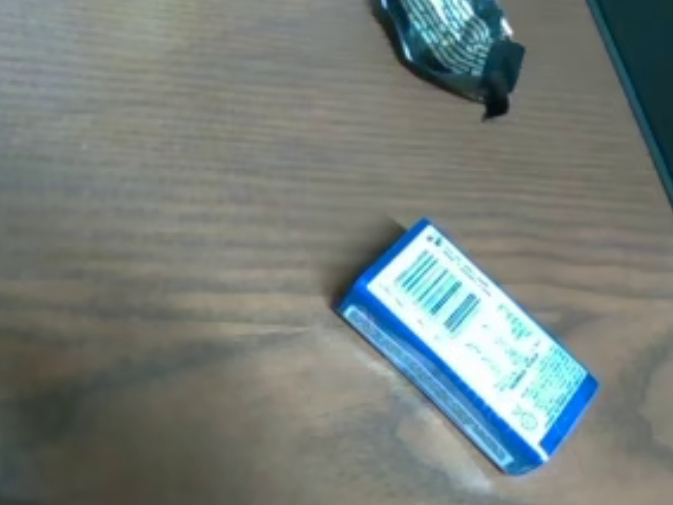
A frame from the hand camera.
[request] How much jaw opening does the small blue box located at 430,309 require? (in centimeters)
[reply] ~3.9 centimeters.
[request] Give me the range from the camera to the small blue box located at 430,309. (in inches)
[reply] ~8.9 inches.
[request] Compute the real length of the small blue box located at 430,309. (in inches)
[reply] ~3.0 inches.
